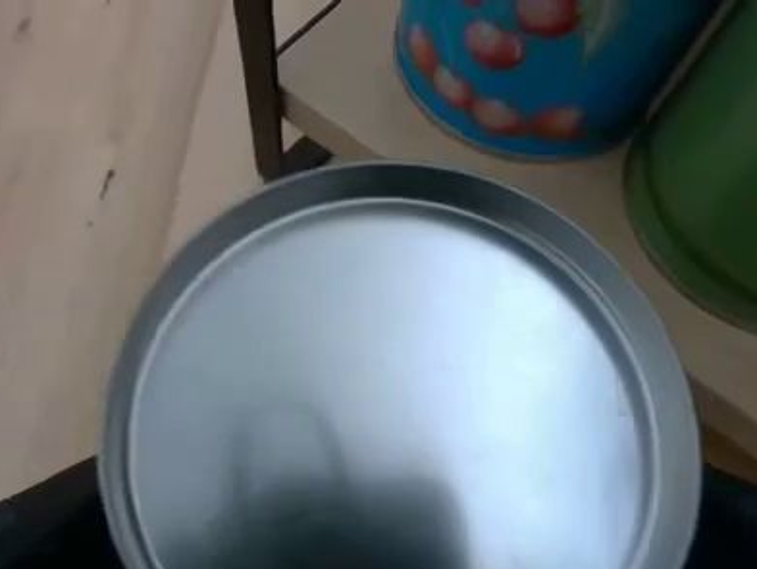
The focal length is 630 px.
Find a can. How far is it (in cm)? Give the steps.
Pixel: (536, 76)
Edge pixels: (403, 79), (665, 79)
Apparent span = 665 - 403 = 262 px
Actual span ≈ 5.6 cm
Depth = focal length * actual span / apparent span = 630 * 5.6 / 262 = 13.5 cm
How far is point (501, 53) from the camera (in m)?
0.12
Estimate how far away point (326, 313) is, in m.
0.08
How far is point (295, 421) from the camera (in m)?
0.08
